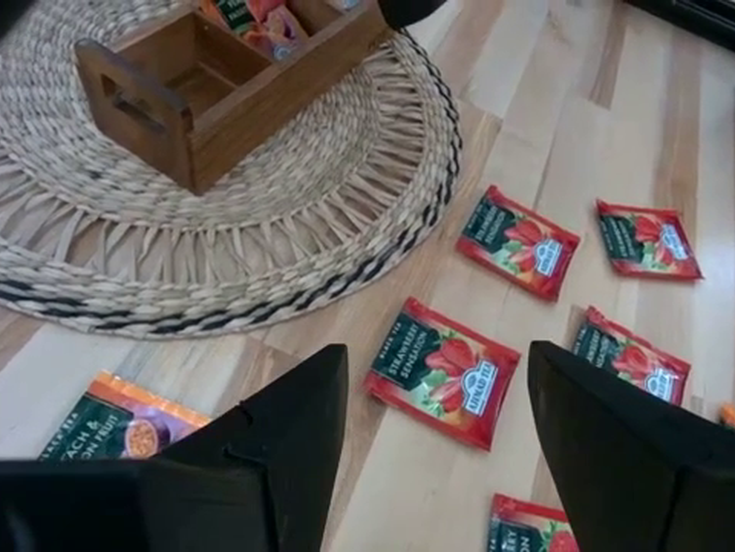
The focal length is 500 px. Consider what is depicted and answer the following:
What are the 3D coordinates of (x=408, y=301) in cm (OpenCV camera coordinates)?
(2.5, 1.5, 29.9)

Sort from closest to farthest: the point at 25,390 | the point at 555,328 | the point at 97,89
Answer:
1. the point at 25,390
2. the point at 97,89
3. the point at 555,328

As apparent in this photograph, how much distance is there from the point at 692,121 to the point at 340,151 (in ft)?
1.175

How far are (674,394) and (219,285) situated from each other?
0.924 ft

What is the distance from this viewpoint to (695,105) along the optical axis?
47.9 cm

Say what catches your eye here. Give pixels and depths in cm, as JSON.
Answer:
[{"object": "brown wooden tray", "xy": [210, 77], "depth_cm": 34.3}]

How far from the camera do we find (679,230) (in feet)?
1.220

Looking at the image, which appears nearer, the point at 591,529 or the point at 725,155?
the point at 591,529

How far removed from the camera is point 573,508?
83 mm

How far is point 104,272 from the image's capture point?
0.891 ft

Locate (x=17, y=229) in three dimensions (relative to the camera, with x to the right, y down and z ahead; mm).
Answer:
(-187, -25, 275)

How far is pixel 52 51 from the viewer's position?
344 millimetres

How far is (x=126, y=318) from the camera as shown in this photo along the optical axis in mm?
260

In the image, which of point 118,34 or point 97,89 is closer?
point 97,89

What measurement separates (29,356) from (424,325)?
20.2 cm

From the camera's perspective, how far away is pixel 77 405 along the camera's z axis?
238 millimetres

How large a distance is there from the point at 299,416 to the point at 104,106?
0.914 feet

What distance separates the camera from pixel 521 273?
32.3 cm
